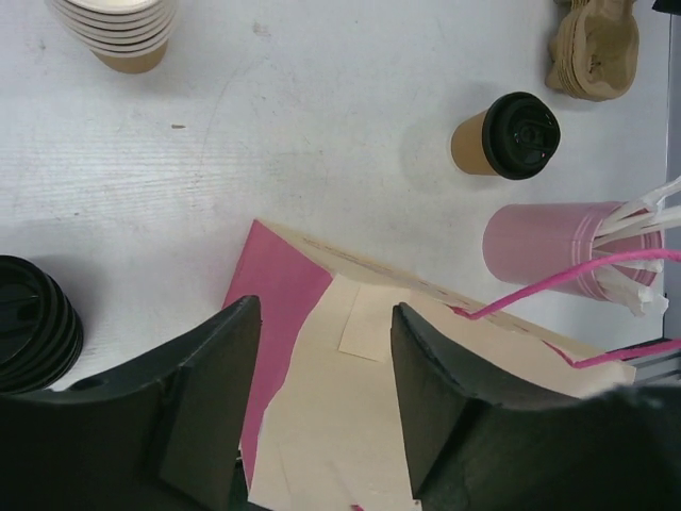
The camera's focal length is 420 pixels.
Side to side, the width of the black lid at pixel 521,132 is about 0.082 metres.
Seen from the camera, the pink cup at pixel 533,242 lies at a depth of 0.463 metres.
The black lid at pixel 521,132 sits 0.421 metres from the camera.
